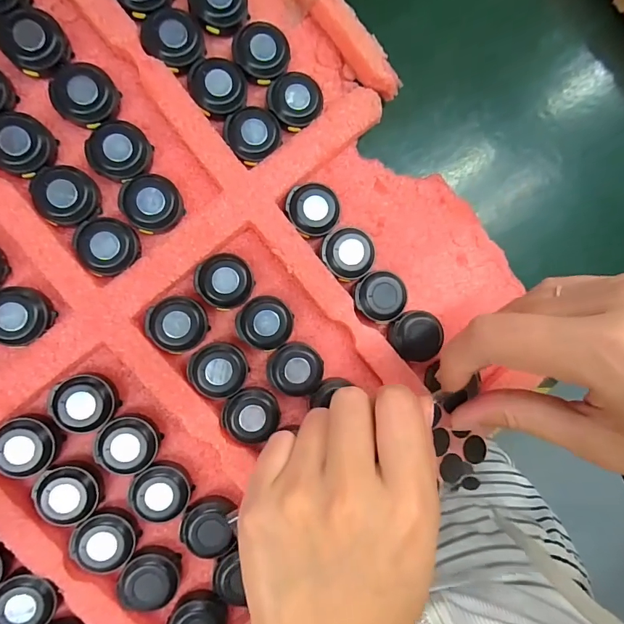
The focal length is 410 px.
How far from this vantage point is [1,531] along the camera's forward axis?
0.198 m

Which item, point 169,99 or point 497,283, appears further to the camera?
point 497,283

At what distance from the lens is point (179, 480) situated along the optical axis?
216mm

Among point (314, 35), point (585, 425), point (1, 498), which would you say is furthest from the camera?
point (314, 35)

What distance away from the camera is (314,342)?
0.773 ft

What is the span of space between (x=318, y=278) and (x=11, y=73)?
0.615ft

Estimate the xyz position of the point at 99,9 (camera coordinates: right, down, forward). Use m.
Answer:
(-0.106, -0.152, 0.203)

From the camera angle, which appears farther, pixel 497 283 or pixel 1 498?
pixel 497 283

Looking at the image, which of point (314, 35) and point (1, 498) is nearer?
point (1, 498)

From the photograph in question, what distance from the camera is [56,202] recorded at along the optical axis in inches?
7.98

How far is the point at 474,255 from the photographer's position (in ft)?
0.824

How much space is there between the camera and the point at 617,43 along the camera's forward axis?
284 millimetres

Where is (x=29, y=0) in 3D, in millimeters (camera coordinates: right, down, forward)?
(-144, -159, 206)

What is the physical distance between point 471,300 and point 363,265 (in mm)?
75

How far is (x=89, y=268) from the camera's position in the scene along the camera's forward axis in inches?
8.16

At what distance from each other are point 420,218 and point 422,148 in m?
0.053

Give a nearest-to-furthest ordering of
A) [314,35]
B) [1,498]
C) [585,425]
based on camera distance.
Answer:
[585,425] → [1,498] → [314,35]

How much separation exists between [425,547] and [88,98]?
252 mm

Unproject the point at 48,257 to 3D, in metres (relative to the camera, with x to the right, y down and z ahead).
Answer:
(-0.131, -0.027, 0.202)

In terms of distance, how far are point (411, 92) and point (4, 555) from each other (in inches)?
13.64

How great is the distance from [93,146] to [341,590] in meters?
0.228

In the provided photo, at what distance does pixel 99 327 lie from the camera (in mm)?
206

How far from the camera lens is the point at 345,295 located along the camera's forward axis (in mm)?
227
